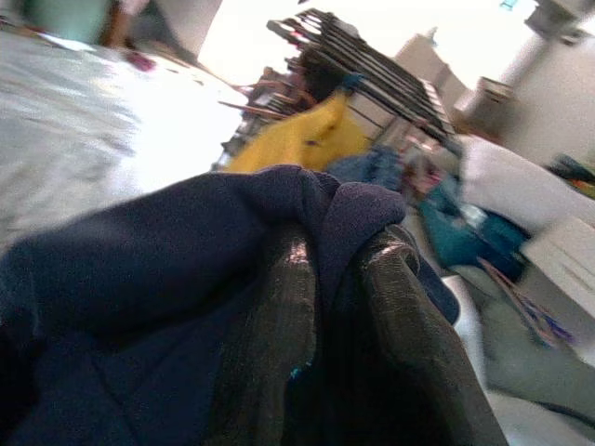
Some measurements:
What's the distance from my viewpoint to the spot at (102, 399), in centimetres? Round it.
I'd estimate 9 centimetres.
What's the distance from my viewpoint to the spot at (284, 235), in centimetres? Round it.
I'd estimate 8 centimetres.
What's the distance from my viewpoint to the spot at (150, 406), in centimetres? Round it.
I'd estimate 9 centimetres.
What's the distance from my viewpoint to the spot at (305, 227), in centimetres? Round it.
I'd estimate 8 centimetres.
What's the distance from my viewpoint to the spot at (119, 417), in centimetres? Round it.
I'd estimate 9 centimetres.
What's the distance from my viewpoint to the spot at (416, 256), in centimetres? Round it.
I'd estimate 8 centimetres.
